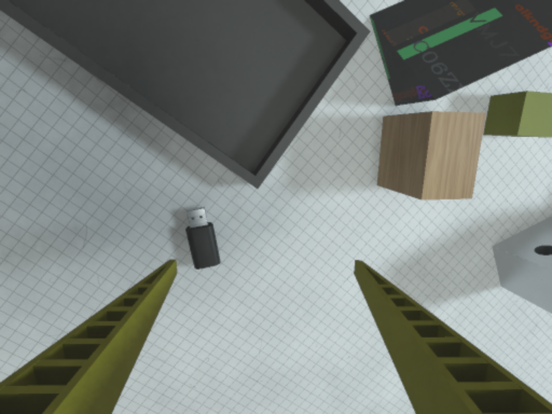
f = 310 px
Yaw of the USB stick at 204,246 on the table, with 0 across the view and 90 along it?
82 degrees.
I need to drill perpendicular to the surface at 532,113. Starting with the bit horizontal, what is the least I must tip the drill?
90 degrees.
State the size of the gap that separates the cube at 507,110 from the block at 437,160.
0.05 meters.
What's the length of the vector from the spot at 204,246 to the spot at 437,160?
0.16 meters.
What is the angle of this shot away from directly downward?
17 degrees.
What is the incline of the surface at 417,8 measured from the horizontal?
35 degrees.
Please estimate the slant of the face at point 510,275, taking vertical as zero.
0 degrees.
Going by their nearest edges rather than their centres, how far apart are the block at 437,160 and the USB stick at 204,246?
0.13 meters.
